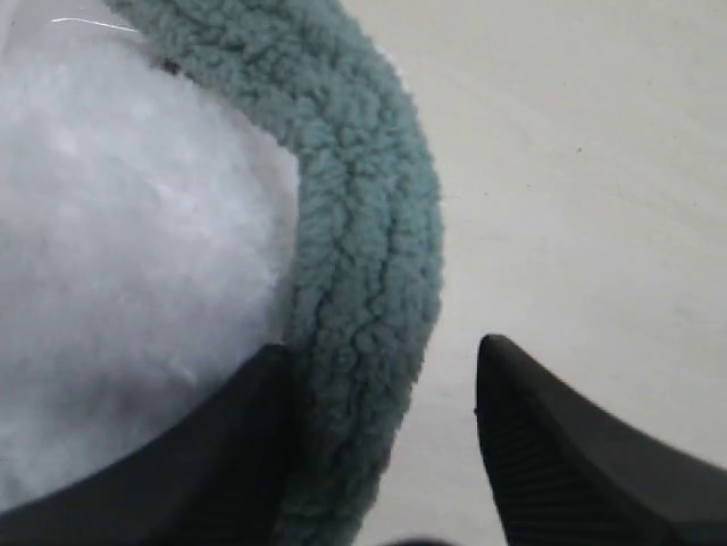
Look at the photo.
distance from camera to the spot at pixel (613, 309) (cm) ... 35.0
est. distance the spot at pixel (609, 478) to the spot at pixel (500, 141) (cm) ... 28.8
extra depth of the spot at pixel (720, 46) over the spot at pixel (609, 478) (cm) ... 32.3
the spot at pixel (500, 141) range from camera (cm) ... 33.2
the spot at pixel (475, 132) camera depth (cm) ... 32.7
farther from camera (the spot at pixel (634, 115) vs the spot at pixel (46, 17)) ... spot at pixel (634, 115)
